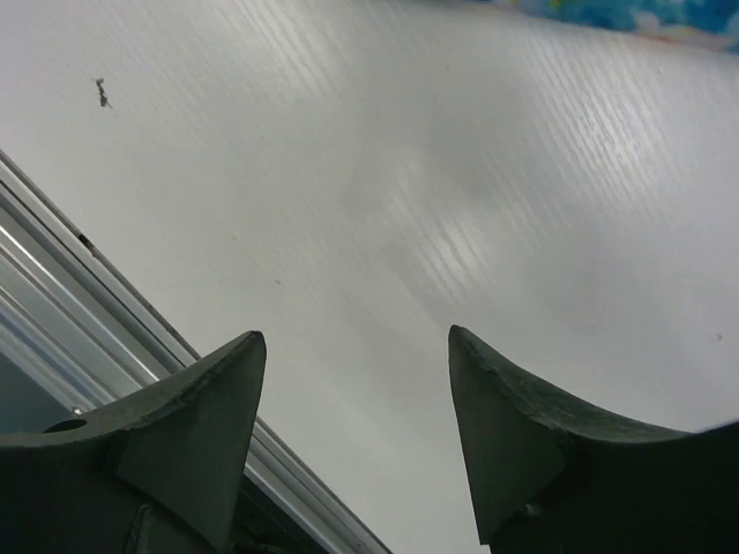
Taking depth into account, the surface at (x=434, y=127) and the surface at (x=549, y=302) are 92 millimeters apart.
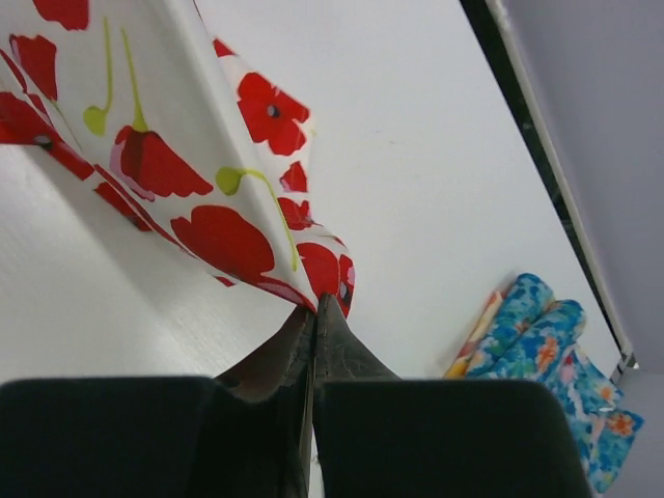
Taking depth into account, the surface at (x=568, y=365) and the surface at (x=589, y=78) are 344 millimeters apart.
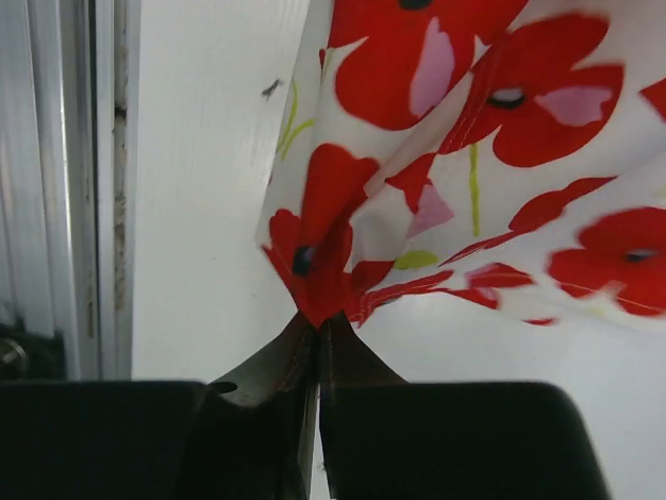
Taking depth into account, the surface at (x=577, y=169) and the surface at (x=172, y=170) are 208 millimeters apart.
